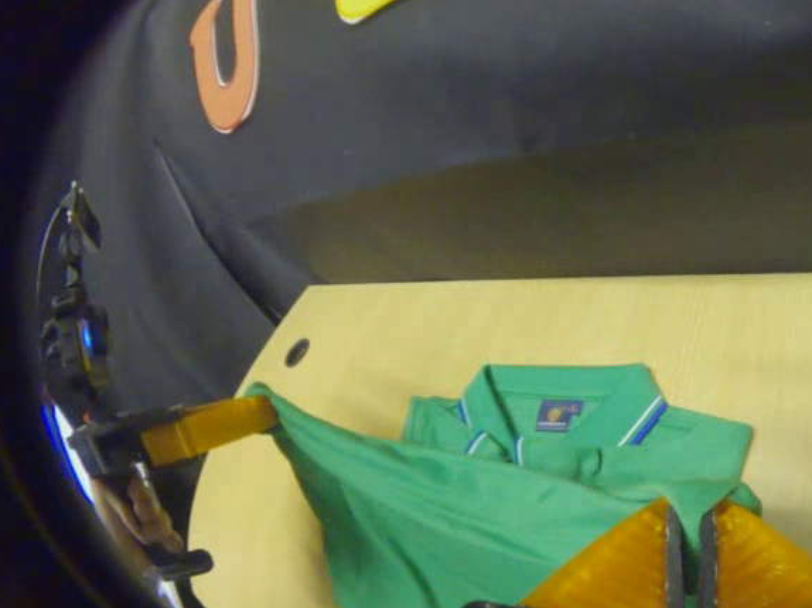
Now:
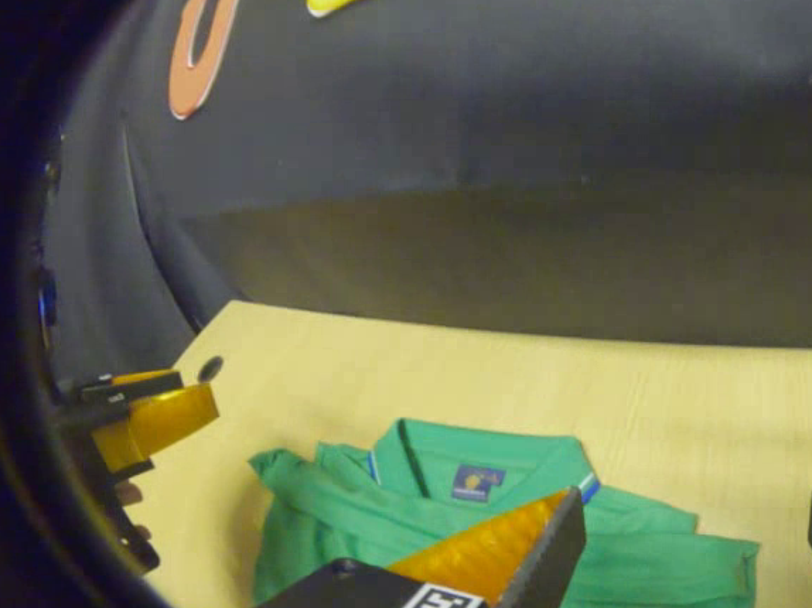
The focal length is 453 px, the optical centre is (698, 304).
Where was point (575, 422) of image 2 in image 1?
[642, 350]
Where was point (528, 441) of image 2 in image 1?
[601, 372]
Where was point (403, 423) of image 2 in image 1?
[489, 368]
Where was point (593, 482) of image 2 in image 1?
[661, 404]
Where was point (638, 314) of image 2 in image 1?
[695, 252]
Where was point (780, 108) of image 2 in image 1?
[792, 61]
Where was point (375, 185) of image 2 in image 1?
[440, 163]
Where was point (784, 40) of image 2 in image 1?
[785, 2]
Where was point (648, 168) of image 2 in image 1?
[685, 123]
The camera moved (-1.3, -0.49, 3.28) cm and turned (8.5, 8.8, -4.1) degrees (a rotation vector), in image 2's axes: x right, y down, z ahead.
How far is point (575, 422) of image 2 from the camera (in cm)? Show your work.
In image 1: (642, 350)
Lens distortion: too large to triangulate
Estimated depth ≈ 30.1 cm
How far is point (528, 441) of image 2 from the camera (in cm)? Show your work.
In image 1: (601, 372)
Lens distortion: too large to triangulate
Estimated depth ≈ 27.8 cm
